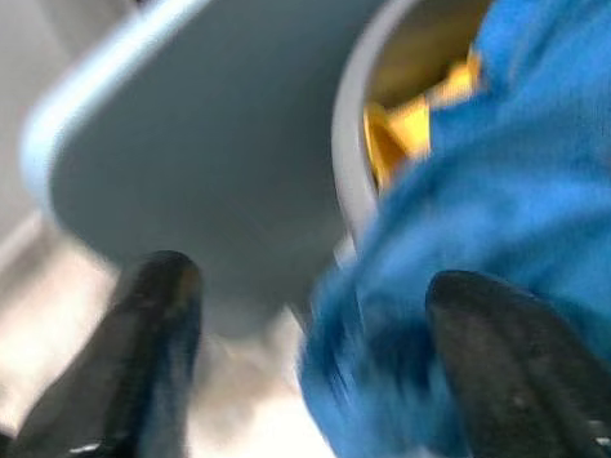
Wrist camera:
Who's farther from the camera here, the surface at 155,22 or the surface at 147,318?
Answer:
The surface at 155,22
Who's farther from the camera here, the surface at 261,385 or the surface at 431,178?
Answer:
The surface at 261,385
Who's farther from the camera here, the surface at 115,186 or the surface at 513,59?
Answer:
The surface at 115,186
Please give distance of the surface at 147,318 from the surface at 373,124. (in mm) A rough figure will do.
Answer:
193 mm
dist the surface at 261,385 to the surface at 115,186? (in mm) A rough figure will do.
Answer:
654 mm
